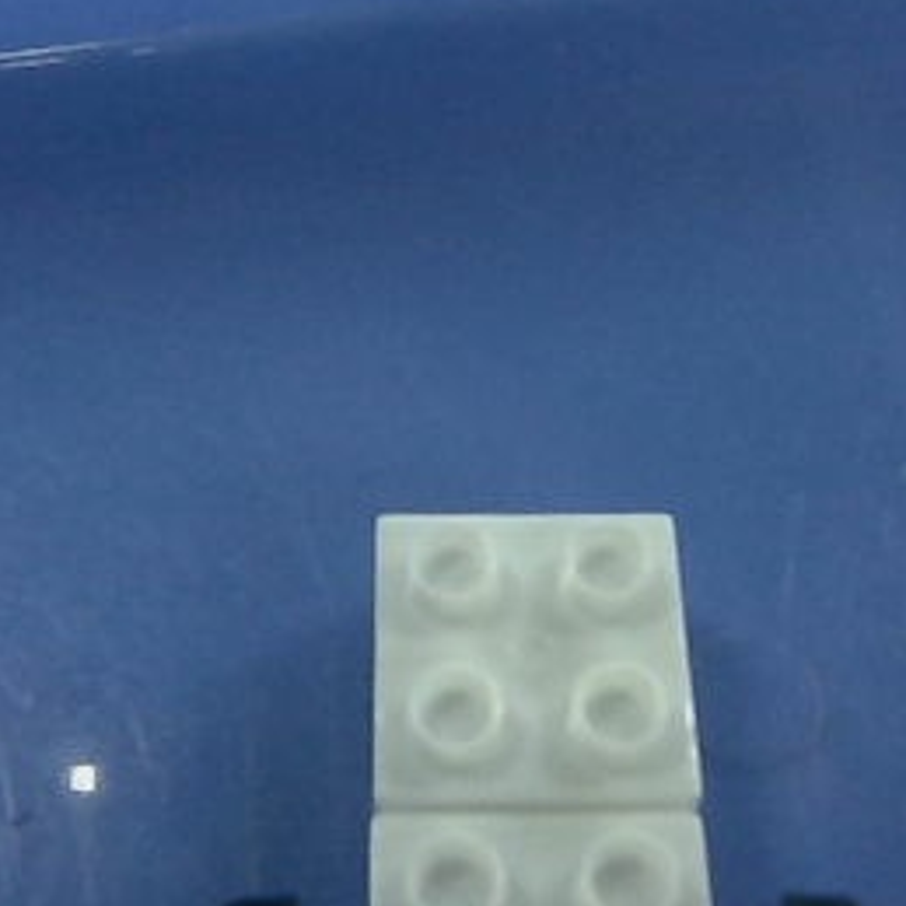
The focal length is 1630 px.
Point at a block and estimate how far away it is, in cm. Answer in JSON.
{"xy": [533, 683], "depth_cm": 16.7}
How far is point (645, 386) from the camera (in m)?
0.209
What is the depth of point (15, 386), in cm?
20.9
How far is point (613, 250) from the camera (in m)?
0.221
